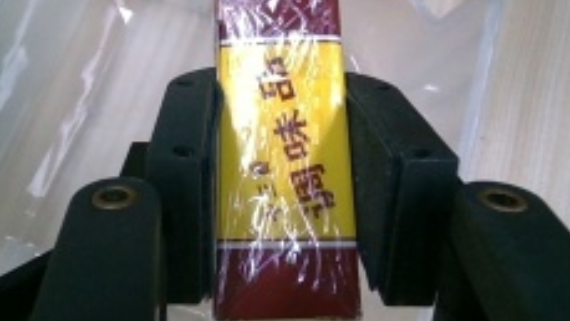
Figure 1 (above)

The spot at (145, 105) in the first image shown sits 22cm from the camera.
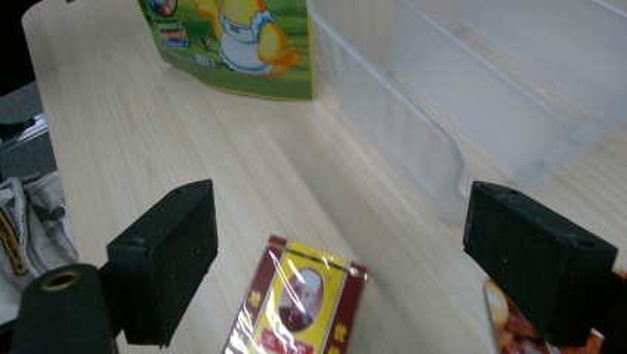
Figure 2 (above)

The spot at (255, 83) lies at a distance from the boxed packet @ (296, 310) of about 17cm.
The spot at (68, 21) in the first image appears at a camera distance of 22cm.
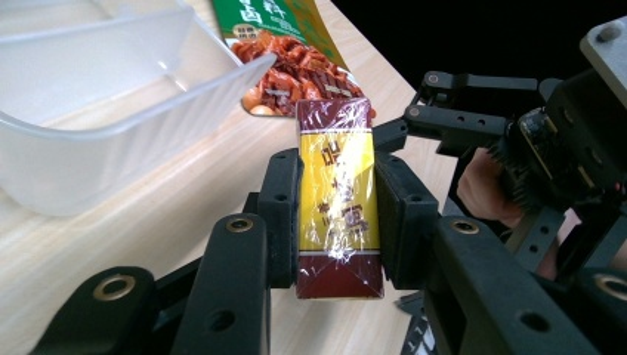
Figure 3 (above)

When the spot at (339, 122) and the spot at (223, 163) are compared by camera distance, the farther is the spot at (223, 163).
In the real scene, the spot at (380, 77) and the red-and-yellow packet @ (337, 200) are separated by 37cm, point to point.
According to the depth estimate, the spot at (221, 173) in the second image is 24cm from the camera.
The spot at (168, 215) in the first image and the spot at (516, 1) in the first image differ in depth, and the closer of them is the spot at (168, 215) in the first image.
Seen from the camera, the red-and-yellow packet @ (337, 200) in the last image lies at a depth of 10cm.
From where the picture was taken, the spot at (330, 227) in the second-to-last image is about 21cm away.
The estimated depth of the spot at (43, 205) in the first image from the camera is 21cm.
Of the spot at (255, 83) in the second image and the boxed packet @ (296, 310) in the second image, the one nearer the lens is the boxed packet @ (296, 310) in the second image.
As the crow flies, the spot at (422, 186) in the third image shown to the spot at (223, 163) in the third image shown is 17cm.
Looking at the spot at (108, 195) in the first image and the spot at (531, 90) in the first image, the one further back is the spot at (531, 90) in the first image.
